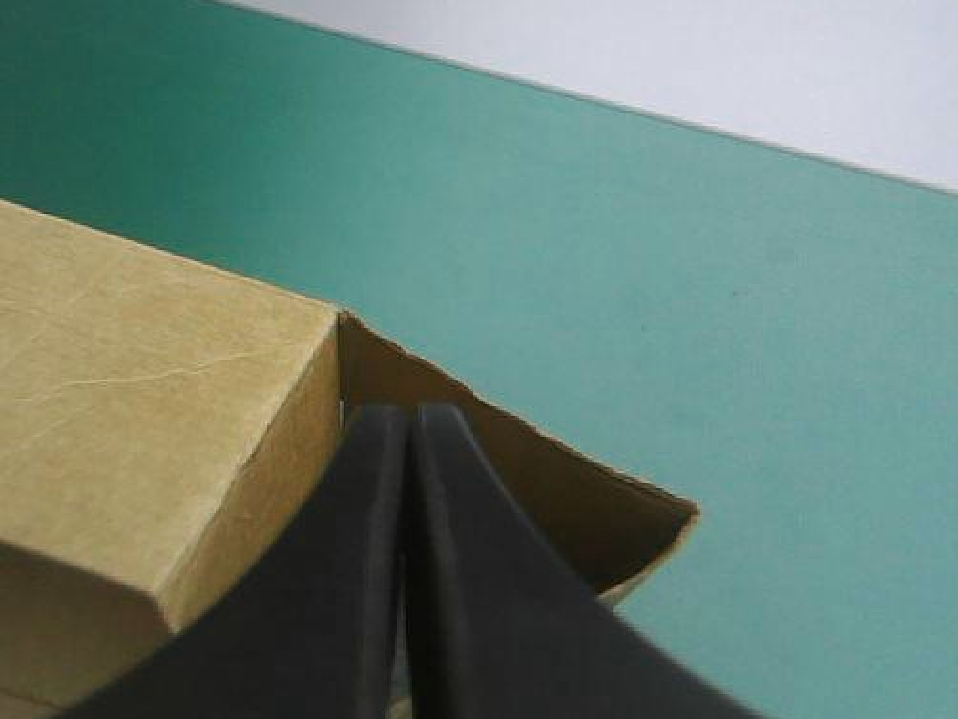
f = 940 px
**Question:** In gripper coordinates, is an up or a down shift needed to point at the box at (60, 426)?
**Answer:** It's down.

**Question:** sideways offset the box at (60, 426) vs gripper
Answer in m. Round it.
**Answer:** 0.07 m left or so.

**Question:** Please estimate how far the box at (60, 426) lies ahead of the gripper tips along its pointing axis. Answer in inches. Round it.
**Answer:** 3 in forward.

